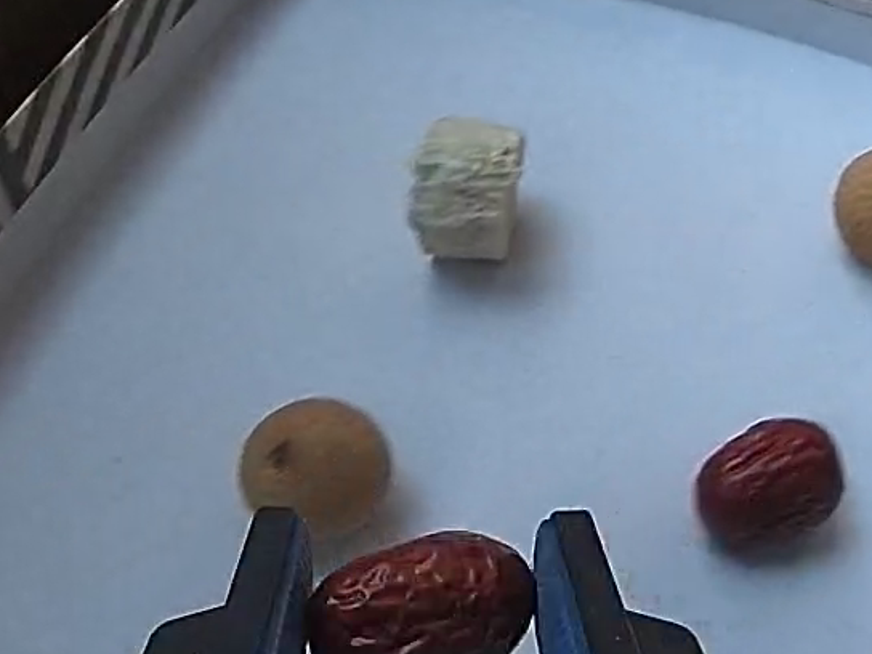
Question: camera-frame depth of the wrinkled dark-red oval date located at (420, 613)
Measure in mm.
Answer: 107 mm.

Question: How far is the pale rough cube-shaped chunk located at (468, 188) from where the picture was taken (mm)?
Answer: 187 mm.

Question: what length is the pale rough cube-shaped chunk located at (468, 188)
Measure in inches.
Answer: 1.1 in.

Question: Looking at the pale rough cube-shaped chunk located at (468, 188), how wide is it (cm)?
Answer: 2.1 cm.

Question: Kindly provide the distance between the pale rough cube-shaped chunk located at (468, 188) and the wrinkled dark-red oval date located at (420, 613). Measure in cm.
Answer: 9.9 cm.

